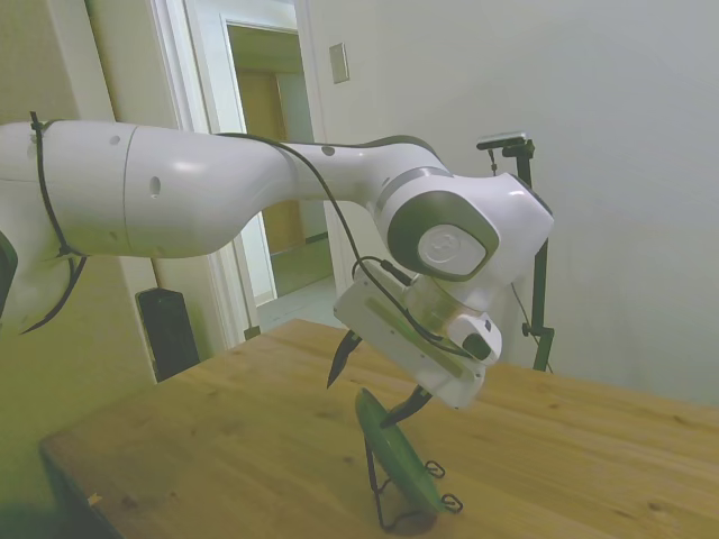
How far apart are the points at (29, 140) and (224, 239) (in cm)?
15.0
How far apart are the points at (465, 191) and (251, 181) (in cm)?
19.3
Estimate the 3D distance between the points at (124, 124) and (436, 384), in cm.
41.3
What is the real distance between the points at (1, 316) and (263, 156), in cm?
23.5
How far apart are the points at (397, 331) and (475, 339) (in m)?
0.094
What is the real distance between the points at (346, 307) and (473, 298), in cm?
15.7
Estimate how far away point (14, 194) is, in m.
0.309
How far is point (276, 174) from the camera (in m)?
0.440
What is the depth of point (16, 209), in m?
0.311
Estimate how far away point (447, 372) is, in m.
0.516
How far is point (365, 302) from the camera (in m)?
0.531
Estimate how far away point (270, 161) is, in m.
0.424
